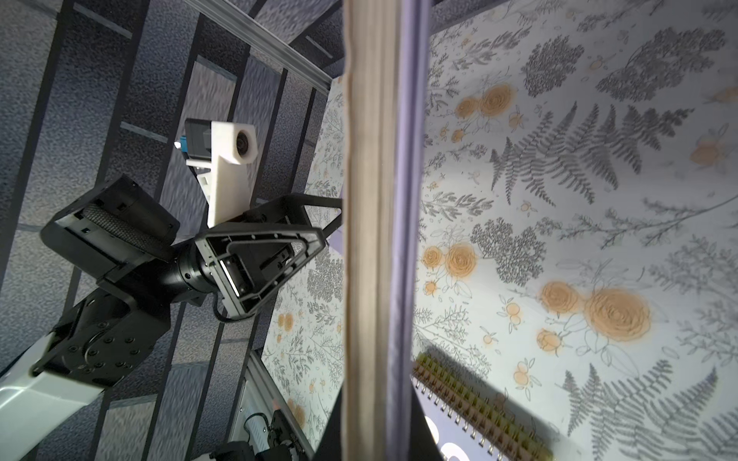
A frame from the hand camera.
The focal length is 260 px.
[request] Give me the range from the camera to the spot at (506, 384).
(A) 5.9 centimeters (B) 26.3 centimeters (C) 12.4 centimeters
[reply] B
[request] closer one? the spot at (112, 87) / the spot at (311, 83)
(A) the spot at (112, 87) (B) the spot at (311, 83)
[reply] A
[request] Compute the depth of the spot at (203, 243) in camera coordinates.
(A) 35.3 centimeters (B) 67.7 centimeters (C) 129.9 centimeters (D) 18.4 centimeters
[reply] D
[request] Is the spot at (332, 286) located more distant from the camera compared to the spot at (273, 168)?
(A) No (B) Yes
[reply] A
[request] how far away is the spot at (506, 384) from the spot at (112, 87)
(A) 31.0 centimeters (B) 48.8 centimeters (C) 19.7 centimeters (D) 76.8 centimeters
[reply] D
[request] From where this photo was taken, how far away is the spot at (298, 125)?
(A) 71.3 centimeters (B) 244.6 centimeters (C) 132.1 centimeters (D) 38.5 centimeters
[reply] A
[request] How far is it from the spot at (332, 286) over to the spot at (298, 125)?
(A) 44.8 centimeters (B) 84.3 centimeters
[reply] A
